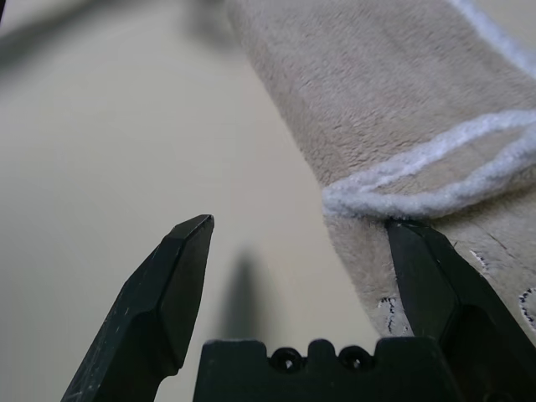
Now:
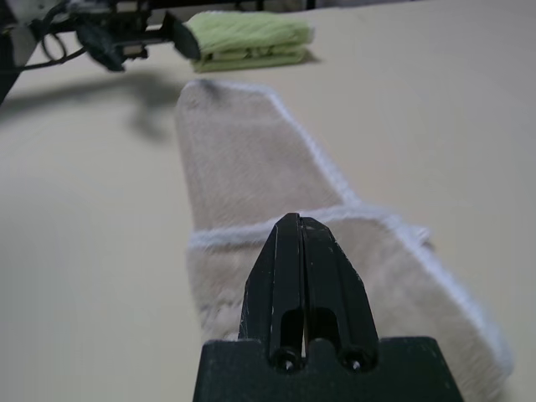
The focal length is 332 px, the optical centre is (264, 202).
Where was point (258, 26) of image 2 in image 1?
out of view
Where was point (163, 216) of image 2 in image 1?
[264, 161]
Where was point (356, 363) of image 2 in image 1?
on the gripper
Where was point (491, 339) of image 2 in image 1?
out of view
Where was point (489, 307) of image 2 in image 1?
out of view
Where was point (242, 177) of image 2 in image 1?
[366, 84]
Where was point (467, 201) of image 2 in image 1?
out of view
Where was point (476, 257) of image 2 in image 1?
out of view
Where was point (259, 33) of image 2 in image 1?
out of view
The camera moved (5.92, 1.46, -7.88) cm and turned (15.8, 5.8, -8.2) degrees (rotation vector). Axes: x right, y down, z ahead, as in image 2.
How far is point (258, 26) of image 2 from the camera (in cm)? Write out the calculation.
Same point in image 1: out of view, so can't triangulate
Estimated depth: about 46.6 cm
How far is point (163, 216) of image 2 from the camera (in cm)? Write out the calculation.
Same point in image 1: (264, 161)
Lens distortion: small
Corrected for the turn = (264, 161) rotated by (-15.8, -5.8, 8.2) degrees = (229, 251)
Disparity in x = 229 - 163 = 66 px
Pixels from centre = 229 - 264 = -35 px
Depth = (focal length * move right - pixels from centre * move ahead) / disparity = (332 * 5.92 - (-35) * (-7.88)) / 66 = (1965.44 - 275.8) / 66 = 1689.64 / 66 = 25.6 cm
